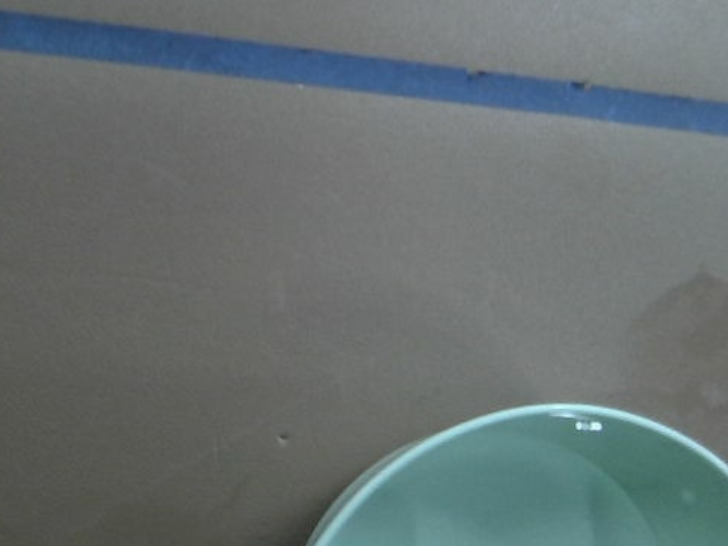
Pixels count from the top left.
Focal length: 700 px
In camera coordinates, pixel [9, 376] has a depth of 0.161 m.
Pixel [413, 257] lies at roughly 0.186 m from the camera.
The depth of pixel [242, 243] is 0.176 m.
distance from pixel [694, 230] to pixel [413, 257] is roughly 0.083 m
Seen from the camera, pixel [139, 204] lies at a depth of 0.172 m.
